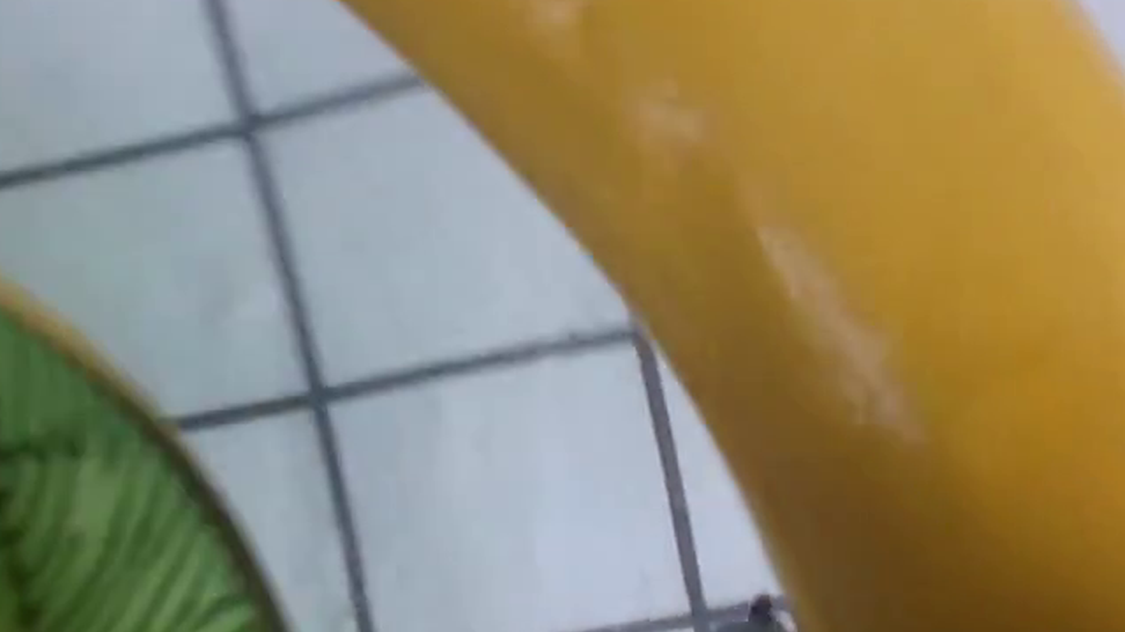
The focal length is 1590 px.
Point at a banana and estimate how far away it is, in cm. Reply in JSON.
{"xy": [879, 293], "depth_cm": 7.4}
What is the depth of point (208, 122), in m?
0.240
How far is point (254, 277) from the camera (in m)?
0.239
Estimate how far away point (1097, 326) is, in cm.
7.3
